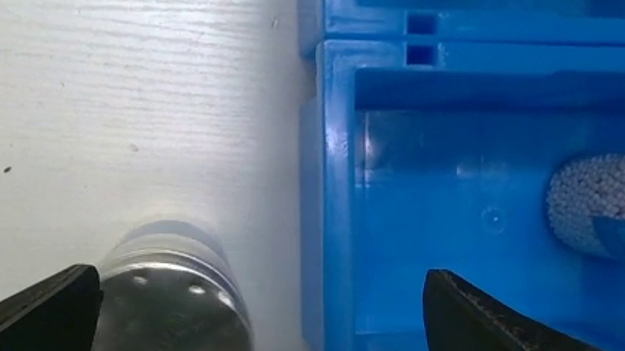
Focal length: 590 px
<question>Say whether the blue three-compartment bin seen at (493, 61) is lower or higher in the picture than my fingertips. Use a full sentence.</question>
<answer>The blue three-compartment bin seen at (493, 61) is higher in the picture.</answer>
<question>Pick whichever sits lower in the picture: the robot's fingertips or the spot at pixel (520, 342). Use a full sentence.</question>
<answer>In the picture, the spot at pixel (520, 342) appears lower than the robot's fingertips.</answer>
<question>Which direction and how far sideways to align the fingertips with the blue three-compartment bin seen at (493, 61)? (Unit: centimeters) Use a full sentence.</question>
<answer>The left/right displacement of the blue three-compartment bin relative to the tool tip is 8.3 centimetres to the right.</answer>
